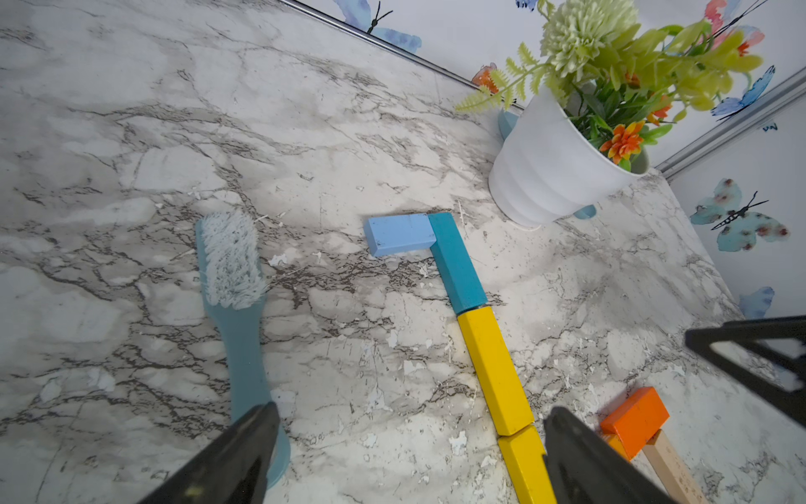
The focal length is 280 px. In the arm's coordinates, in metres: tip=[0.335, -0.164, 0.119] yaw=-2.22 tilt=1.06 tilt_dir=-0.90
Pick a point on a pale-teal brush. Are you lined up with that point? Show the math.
Pale-teal brush: at (236, 279)
Where the gripper would land if it went straight down: (336, 426)
Offset right in the picture ≈ -0.077 m
Offset up in the picture ≈ 0.076 m
Picture right, in the arm's axes = (cos(yaw), sin(yaw)) = (cos(-2.22), sin(-2.22)) = (-0.605, -0.797)
Picture up, in the arm's axes = (-sin(yaw), cos(yaw)) = (0.797, -0.605)
Move = offset right * picture right + offset up * picture up = -0.077 * (-0.605, -0.797) + 0.076 * (0.797, -0.605) = (0.107, 0.015) m
New position = tip + move = (0.335, -0.164) + (0.107, 0.015) = (0.442, -0.149) m
Length of the move = sqrt(0.107^2 + 0.015^2) = 0.108 m
Lined up (within 0.02 m)? 0.108 >= 0.02, so no
